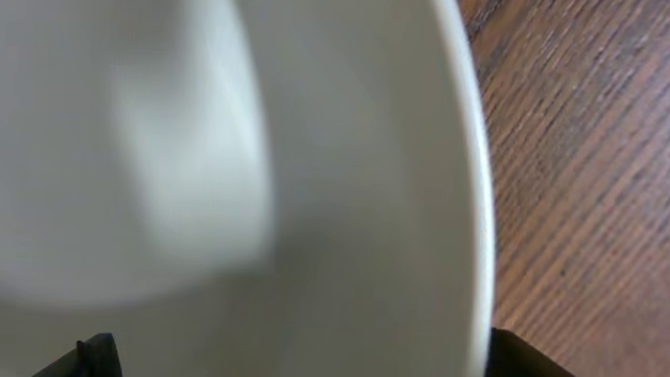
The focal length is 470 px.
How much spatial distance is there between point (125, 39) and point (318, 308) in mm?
84

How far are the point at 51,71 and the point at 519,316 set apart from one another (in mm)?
131

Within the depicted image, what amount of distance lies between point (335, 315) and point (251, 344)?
2.8 centimetres

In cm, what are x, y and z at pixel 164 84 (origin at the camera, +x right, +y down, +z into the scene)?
(-4.3, -2.6, 11.4)

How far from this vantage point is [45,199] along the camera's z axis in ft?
0.423

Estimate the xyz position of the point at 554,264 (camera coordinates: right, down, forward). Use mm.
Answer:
(45, 16, 102)

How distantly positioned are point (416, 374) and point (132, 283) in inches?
3.18

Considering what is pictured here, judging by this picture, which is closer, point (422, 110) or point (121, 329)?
point (422, 110)

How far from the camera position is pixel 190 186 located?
120 millimetres

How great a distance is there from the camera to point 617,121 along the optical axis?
0.308 ft

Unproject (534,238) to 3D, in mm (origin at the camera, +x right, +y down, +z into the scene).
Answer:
(41, 10, 101)

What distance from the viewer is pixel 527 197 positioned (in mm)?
100

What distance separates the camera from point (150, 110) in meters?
0.117

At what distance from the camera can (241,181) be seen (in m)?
0.118

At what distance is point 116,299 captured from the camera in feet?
0.433

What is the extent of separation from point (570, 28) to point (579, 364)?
0.070 meters

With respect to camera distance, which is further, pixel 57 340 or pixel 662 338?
pixel 57 340

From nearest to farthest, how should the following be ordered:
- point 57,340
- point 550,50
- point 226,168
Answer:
point 550,50, point 226,168, point 57,340

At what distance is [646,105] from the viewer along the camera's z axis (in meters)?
0.092

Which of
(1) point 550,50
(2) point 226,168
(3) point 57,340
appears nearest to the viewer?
(1) point 550,50

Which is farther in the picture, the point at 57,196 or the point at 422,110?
the point at 57,196

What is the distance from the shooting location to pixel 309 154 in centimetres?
11.2
